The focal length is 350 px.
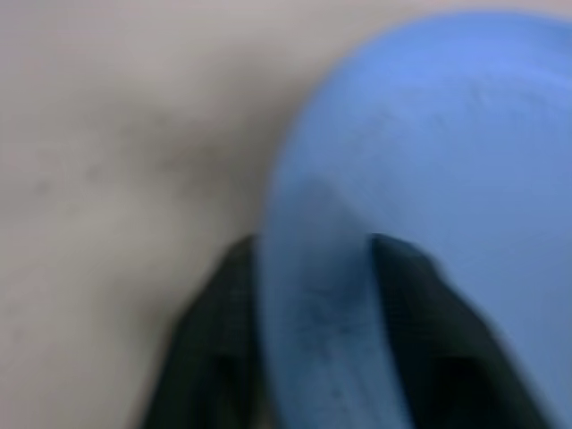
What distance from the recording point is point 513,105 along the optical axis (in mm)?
132

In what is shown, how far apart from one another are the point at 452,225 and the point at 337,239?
0.041 metres

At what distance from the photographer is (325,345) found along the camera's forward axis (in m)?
0.092

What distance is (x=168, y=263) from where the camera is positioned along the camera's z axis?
0.090 metres

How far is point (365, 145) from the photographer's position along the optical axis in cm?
11.5

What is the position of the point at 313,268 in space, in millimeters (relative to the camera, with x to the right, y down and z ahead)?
(7, 15, 98)

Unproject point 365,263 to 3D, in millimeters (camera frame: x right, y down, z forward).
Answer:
(23, 14, 102)

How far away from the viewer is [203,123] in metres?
0.112

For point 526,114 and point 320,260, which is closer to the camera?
point 320,260

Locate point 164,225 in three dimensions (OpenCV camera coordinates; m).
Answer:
(-0.033, 0.003, 0.095)

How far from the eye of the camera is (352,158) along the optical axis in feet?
0.371

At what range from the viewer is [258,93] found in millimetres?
115

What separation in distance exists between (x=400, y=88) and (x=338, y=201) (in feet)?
0.153

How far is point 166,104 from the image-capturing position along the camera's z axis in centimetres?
11.3

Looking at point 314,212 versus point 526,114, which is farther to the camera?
point 526,114

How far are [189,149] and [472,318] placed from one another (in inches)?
3.42

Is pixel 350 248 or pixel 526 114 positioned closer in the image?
pixel 350 248

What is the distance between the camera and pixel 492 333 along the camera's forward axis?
2.62 inches

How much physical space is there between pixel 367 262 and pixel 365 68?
64mm

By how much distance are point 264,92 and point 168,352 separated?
0.275 feet
